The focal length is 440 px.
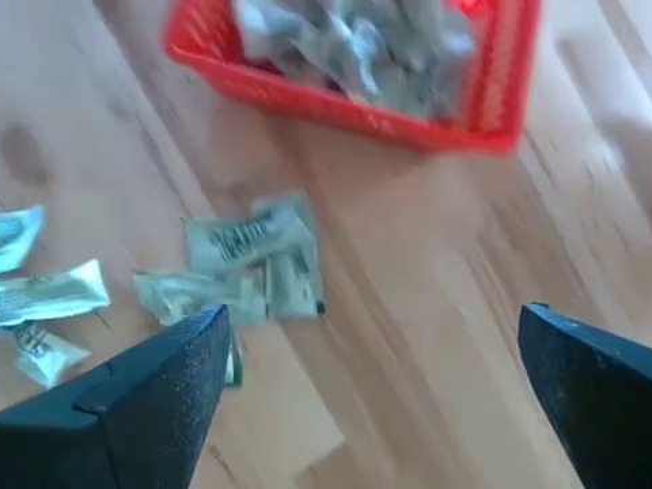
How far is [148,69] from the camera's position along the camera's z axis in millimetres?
225

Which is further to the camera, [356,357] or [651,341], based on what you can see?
[651,341]

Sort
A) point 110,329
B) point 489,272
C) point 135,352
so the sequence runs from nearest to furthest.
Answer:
point 135,352
point 110,329
point 489,272

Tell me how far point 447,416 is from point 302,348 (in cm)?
8.8

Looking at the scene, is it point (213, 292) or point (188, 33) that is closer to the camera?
point (188, 33)

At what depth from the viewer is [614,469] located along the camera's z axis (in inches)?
2.92

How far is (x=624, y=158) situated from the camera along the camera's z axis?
26.1 cm

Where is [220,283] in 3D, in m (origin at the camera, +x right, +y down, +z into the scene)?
(-0.052, 0.019, 0.220)

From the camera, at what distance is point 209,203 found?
0.739 feet

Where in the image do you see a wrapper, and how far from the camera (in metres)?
(253,256), 0.219 metres

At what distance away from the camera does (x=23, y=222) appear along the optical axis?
210mm

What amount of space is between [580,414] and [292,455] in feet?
0.561

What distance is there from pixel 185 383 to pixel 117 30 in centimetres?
21.0

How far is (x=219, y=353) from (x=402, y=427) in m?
0.164

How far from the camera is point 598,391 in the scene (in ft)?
0.254

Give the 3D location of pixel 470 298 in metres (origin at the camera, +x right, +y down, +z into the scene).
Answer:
(0.080, 0.030, 0.241)

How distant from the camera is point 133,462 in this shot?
0.067 meters

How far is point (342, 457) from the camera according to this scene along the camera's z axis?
226 mm
